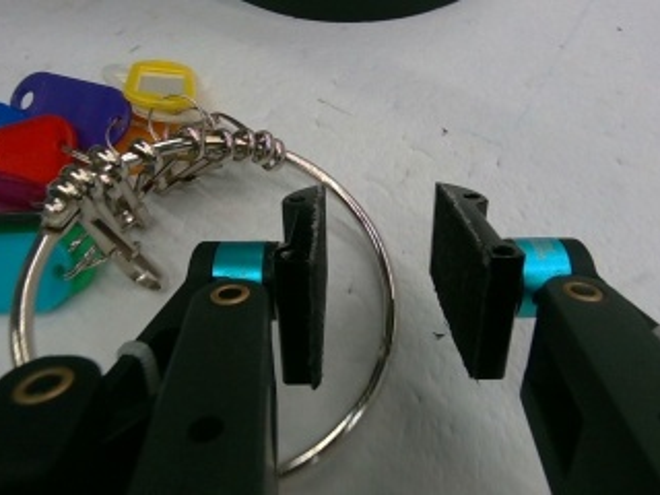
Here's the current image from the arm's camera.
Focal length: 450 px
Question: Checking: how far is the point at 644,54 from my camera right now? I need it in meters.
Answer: 0.163 m

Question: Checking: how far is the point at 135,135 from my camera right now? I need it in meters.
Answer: 0.141 m

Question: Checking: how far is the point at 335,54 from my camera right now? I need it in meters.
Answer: 0.173 m

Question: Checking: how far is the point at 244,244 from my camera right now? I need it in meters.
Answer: 0.088 m

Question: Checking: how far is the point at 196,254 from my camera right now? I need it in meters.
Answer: 0.087 m

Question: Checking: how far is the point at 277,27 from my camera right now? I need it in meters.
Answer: 0.185 m

